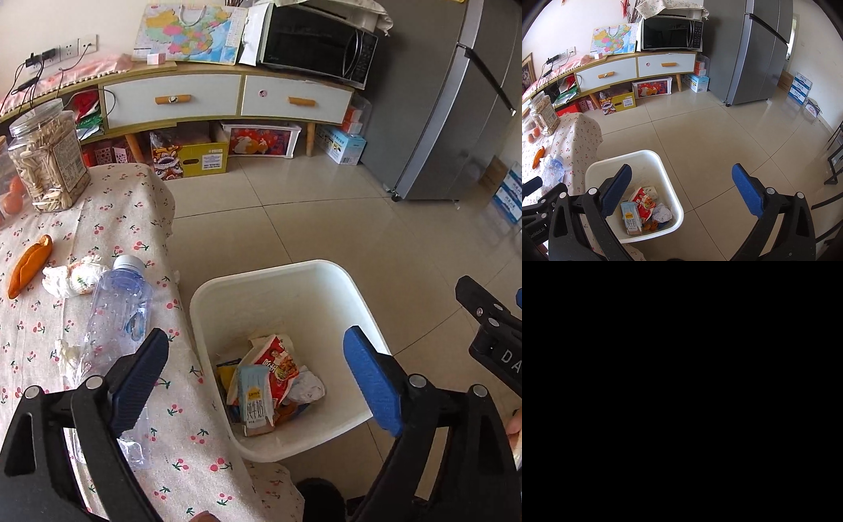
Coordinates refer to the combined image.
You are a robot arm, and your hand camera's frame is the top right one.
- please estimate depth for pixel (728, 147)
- 70.0 cm
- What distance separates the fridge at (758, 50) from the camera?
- 66.6 cm
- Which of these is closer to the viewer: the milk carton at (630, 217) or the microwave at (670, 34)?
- The milk carton
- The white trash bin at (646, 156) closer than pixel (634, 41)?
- Yes
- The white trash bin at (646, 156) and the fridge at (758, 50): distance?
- 102.7 cm
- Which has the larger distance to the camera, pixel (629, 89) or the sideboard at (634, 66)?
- Pixel (629, 89)
